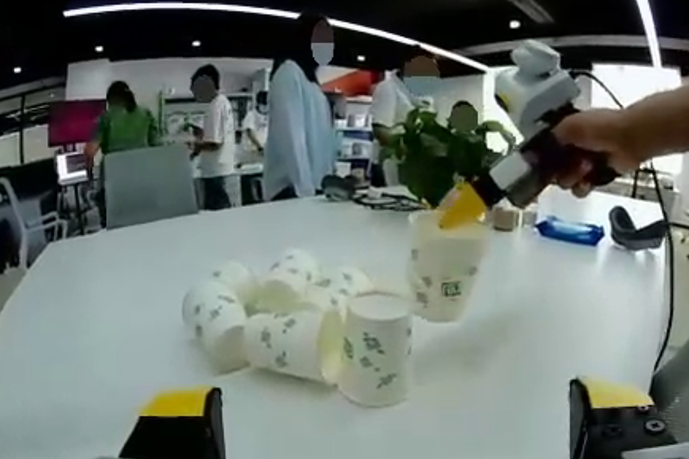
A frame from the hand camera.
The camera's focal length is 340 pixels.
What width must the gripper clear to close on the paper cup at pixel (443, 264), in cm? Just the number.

6.1

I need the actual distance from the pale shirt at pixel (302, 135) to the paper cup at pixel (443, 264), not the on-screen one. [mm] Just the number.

1293

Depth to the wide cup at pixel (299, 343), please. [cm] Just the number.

26.9

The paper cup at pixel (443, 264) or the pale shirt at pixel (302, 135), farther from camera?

pale shirt

